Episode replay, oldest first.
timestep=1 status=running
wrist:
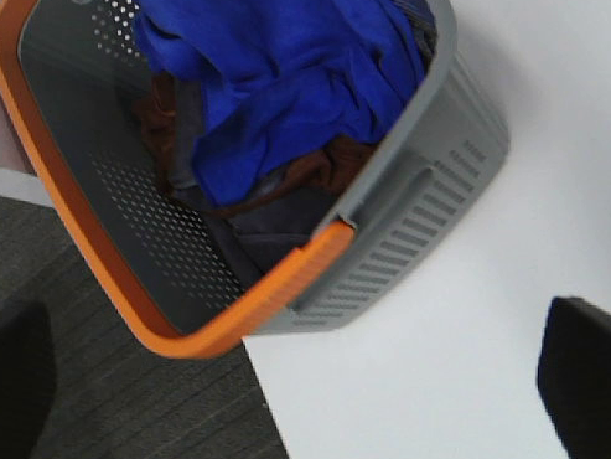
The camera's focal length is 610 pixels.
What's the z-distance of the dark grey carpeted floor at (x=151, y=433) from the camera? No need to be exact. 1526 millimetres
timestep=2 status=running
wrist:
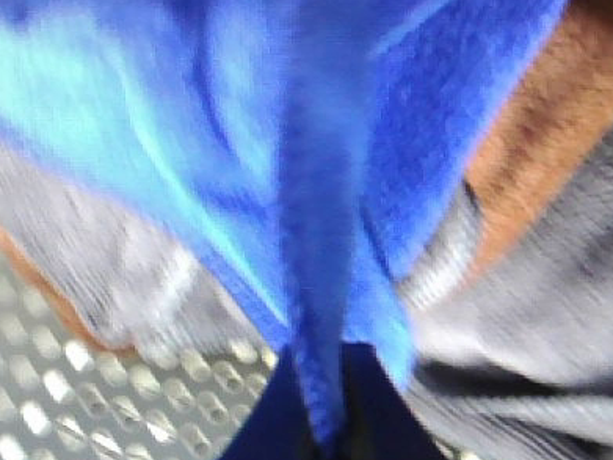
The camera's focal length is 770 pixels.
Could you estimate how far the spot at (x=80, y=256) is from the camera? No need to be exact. 205 millimetres
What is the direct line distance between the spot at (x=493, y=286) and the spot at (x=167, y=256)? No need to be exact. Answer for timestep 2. 85 millimetres
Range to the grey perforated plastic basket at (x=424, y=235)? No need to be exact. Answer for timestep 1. 436 millimetres
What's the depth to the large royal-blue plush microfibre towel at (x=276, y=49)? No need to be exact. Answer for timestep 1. 505 millimetres
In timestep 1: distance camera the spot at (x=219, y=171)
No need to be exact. 463 millimetres
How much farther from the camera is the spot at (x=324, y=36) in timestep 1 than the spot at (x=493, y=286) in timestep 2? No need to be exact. 332 millimetres
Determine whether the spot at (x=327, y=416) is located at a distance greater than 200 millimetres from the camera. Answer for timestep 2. nope
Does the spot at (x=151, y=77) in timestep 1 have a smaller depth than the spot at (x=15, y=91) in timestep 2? nope
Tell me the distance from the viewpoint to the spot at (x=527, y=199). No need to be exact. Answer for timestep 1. 456 millimetres
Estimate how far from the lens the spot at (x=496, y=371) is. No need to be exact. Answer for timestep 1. 453 millimetres
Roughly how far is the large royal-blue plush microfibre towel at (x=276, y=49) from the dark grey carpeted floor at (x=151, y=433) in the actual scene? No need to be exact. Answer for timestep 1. 1255 millimetres
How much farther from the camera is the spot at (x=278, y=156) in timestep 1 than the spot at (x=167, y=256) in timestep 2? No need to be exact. 282 millimetres
